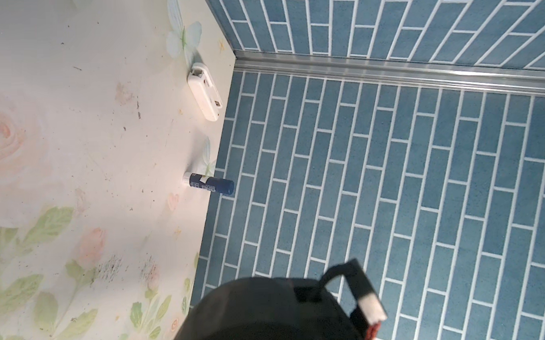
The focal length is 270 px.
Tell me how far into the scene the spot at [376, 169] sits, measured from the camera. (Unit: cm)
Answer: The spot at [376, 169] is at a depth of 62cm.
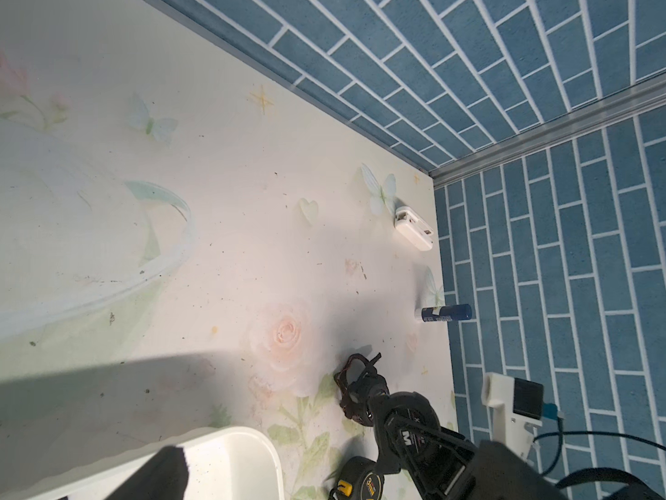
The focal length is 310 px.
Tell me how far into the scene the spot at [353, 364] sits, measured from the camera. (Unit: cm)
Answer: The spot at [353, 364] is at a depth of 42cm.
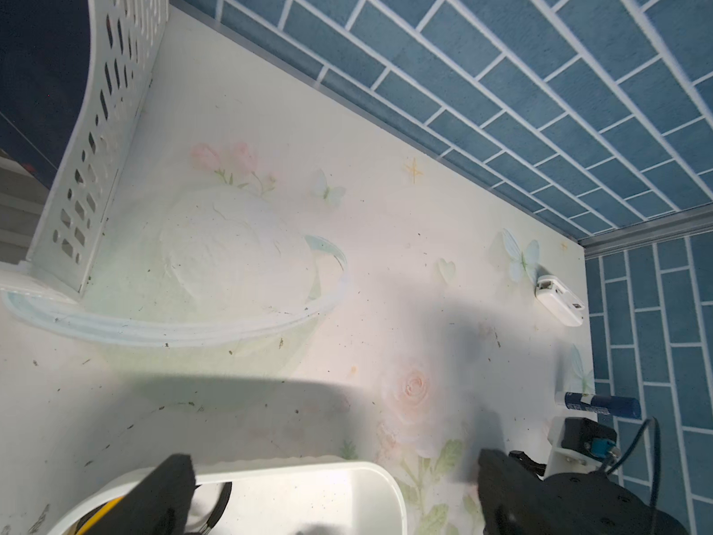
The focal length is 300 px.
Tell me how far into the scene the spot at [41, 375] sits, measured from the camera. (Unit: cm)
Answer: The spot at [41, 375] is at a depth of 18cm.
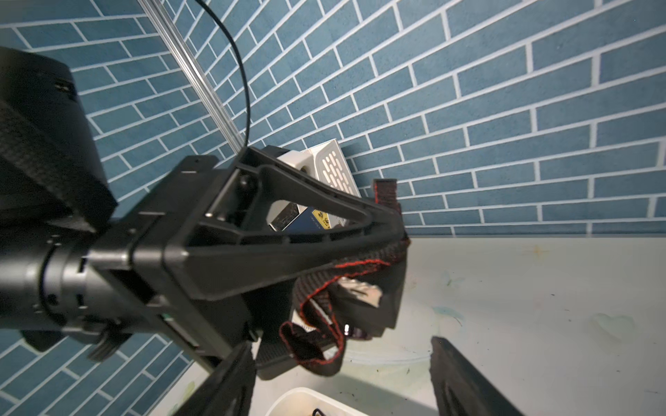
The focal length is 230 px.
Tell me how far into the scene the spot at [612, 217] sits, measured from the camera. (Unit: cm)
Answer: The spot at [612, 217] is at a depth of 37cm.
